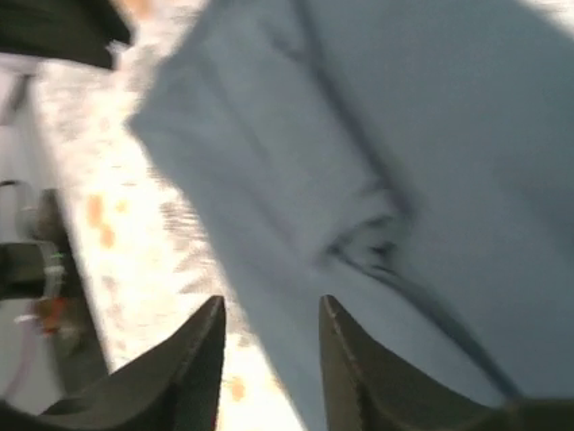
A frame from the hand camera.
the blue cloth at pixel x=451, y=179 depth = 0.259 meters
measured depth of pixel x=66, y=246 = 0.583 meters
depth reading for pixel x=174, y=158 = 0.390 meters
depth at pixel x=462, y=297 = 0.250 meters
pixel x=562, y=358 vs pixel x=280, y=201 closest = Pixel x=562, y=358
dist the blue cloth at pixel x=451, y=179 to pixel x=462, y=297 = 0.057 meters
